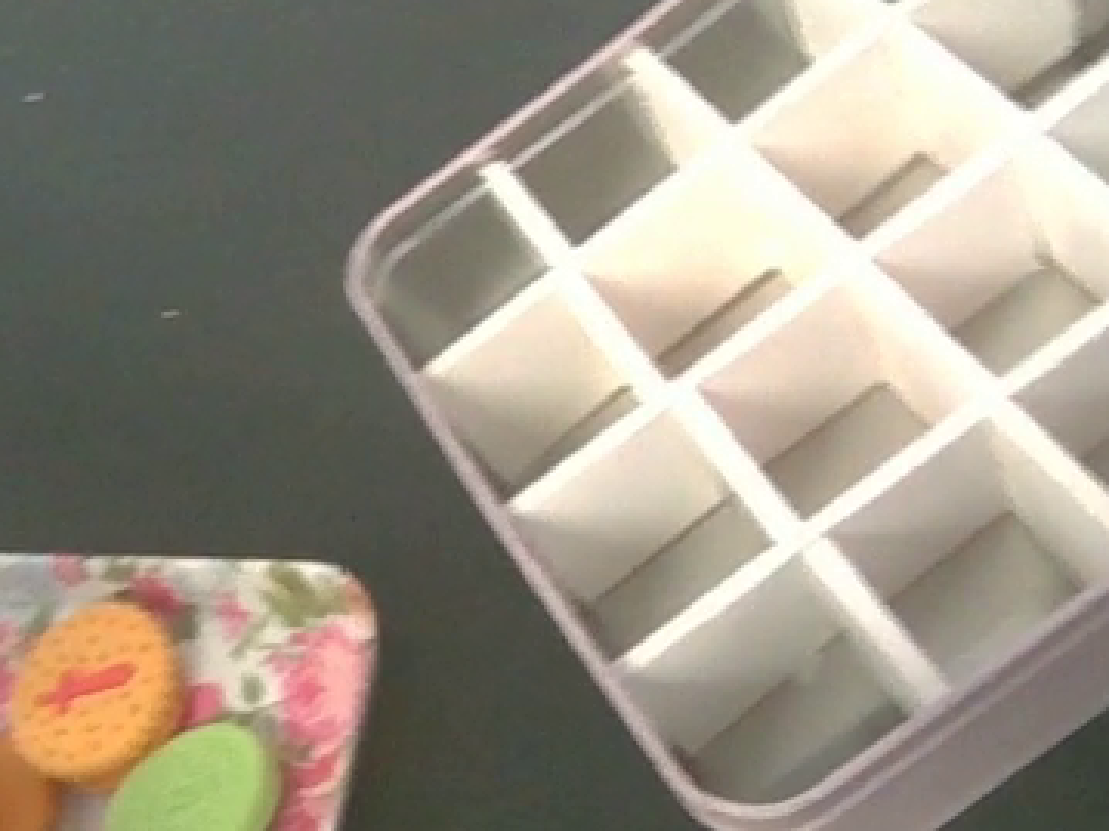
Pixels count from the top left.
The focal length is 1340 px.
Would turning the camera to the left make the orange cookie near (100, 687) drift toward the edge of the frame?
No
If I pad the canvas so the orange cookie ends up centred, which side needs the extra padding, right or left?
Left
